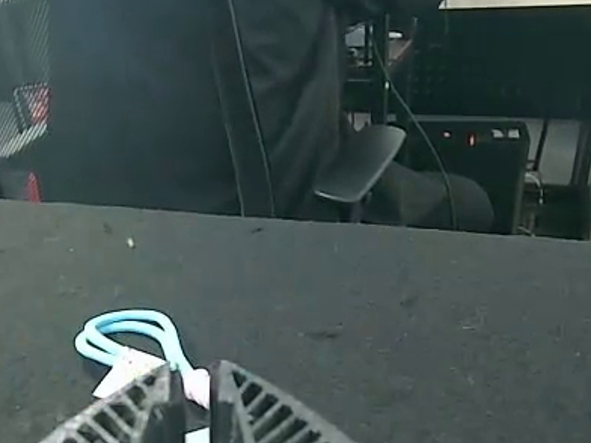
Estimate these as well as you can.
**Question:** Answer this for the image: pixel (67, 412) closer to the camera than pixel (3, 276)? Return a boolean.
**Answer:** true

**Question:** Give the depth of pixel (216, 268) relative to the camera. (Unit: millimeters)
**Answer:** 380 mm

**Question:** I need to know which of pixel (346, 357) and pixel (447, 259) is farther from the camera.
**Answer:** pixel (447, 259)

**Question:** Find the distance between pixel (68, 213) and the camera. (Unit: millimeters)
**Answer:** 450 mm

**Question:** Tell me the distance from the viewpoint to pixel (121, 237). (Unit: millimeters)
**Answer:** 417 mm

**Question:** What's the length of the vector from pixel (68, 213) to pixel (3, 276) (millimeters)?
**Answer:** 76 mm

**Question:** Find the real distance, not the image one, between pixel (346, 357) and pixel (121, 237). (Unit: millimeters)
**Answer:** 177 mm

